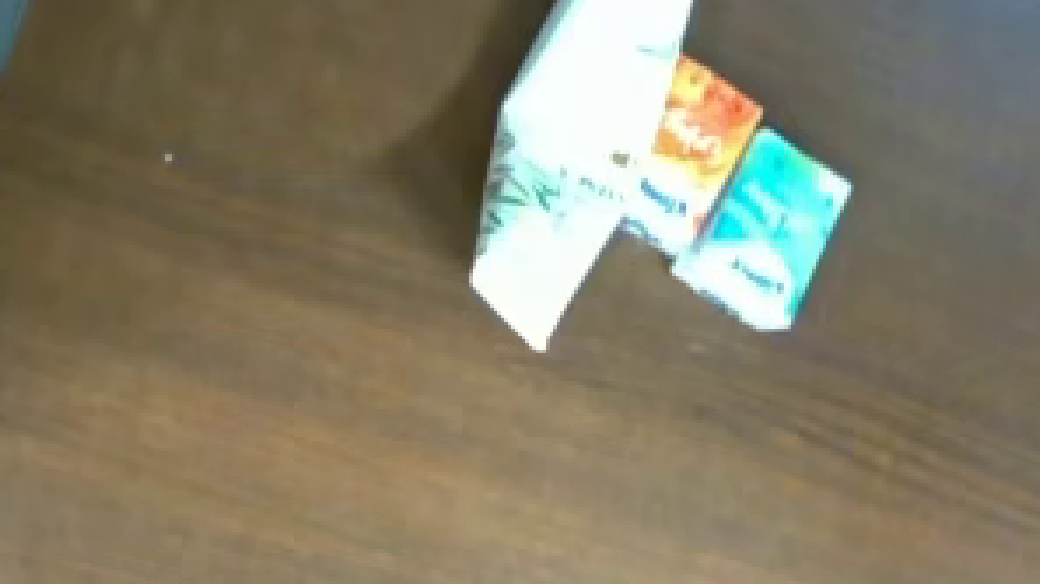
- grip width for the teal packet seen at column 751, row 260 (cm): 5.0
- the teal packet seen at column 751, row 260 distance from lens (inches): 19.2
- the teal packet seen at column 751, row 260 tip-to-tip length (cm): 7.8
